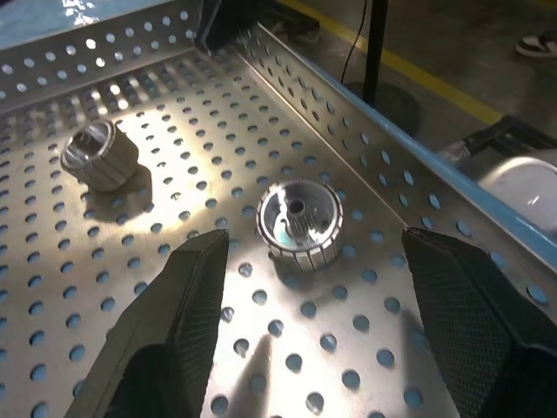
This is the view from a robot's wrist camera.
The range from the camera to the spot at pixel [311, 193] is 0.14m.
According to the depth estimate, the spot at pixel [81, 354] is 0.13m from the camera.
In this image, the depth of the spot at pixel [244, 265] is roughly 0.15m.
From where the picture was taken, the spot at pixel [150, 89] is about 0.25m away.
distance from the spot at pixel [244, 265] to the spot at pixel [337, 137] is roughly 0.09m
